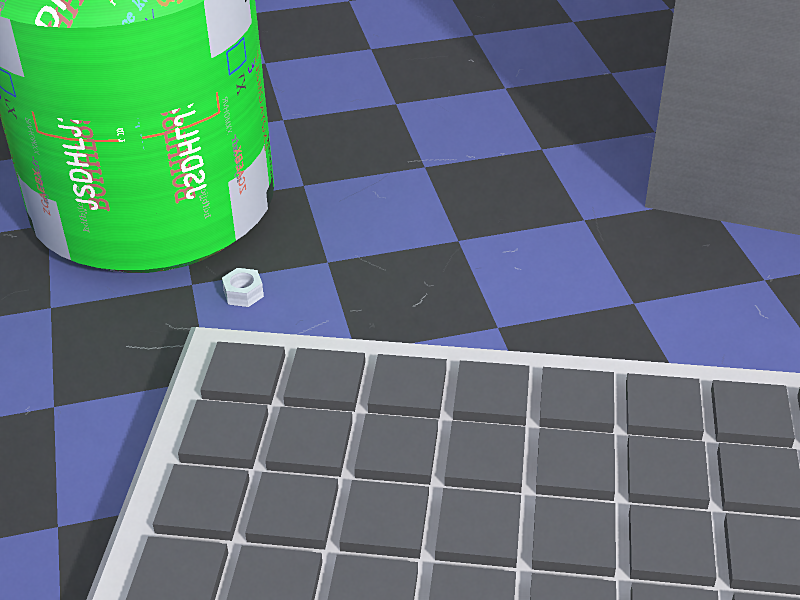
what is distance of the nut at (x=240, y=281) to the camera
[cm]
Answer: 31.8 cm
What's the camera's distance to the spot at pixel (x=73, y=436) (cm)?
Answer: 28.0 cm
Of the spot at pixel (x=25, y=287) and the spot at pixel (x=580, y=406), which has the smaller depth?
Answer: the spot at pixel (x=580, y=406)
